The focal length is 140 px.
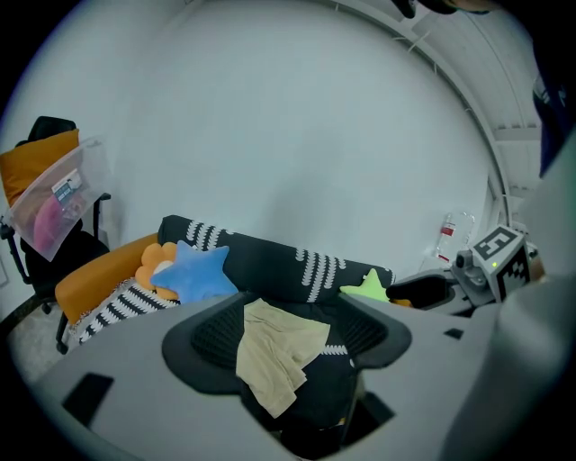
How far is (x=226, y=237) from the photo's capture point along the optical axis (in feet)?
2.145

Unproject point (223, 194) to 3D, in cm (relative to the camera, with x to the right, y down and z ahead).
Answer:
(-34.8, -18.7, 64.5)

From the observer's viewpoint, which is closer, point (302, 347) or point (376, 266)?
point (302, 347)

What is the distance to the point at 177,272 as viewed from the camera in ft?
1.404

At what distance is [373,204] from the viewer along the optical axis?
72.3 cm

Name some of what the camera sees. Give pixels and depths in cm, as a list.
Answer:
- blue star cushion (194, 274): 45.1 cm
- black sofa (269, 262): 67.6 cm

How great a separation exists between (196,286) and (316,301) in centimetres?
60.6

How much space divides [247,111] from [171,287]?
881mm

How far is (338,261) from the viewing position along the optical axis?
750 millimetres

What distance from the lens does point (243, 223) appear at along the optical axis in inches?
27.22

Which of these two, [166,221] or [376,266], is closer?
[166,221]

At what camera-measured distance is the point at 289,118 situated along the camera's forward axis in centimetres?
57.1

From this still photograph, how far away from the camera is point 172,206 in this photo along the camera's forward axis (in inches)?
24.70

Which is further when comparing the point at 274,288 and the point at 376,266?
the point at 376,266

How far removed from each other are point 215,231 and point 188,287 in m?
0.310

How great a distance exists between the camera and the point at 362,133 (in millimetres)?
611

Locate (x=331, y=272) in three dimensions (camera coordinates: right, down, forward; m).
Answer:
(0.226, 0.236, 0.720)

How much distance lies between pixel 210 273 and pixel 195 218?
34.8 cm
